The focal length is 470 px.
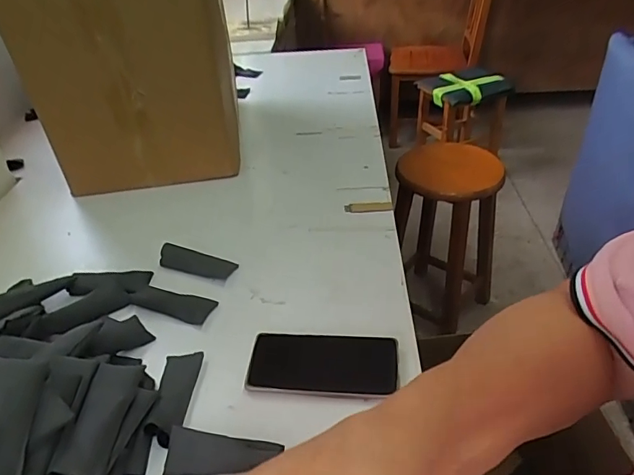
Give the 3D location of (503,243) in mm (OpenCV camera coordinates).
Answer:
(721, 25, 1816)

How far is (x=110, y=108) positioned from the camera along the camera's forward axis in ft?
2.349

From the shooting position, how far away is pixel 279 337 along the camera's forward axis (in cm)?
54.5

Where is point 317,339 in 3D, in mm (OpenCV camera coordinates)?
(1, 119, 542)

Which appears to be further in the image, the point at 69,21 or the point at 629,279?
the point at 69,21

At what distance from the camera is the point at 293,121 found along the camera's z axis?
1014 millimetres

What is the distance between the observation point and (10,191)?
0.907 metres

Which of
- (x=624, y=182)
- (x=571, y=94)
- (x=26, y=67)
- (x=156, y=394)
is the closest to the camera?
(x=156, y=394)

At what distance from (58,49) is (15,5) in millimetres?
70

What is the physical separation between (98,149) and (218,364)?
453 millimetres

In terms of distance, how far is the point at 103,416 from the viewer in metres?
0.401

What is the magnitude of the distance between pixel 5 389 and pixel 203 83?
0.579 meters

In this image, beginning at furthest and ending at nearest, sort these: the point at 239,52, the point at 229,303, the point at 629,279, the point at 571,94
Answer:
1. the point at 571,94
2. the point at 239,52
3. the point at 229,303
4. the point at 629,279

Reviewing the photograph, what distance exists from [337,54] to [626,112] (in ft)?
2.985

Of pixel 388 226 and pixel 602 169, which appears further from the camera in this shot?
pixel 602 169

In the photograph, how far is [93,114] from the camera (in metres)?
0.722

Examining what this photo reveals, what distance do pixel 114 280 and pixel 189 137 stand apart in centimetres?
31.2

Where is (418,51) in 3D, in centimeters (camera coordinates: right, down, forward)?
(48.5, -89.2, 224.7)

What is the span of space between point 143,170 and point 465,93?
1.400 m

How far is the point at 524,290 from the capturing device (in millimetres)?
1732

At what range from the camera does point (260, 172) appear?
0.888m

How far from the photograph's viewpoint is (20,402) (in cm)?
37.0

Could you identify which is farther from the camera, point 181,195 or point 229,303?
point 181,195
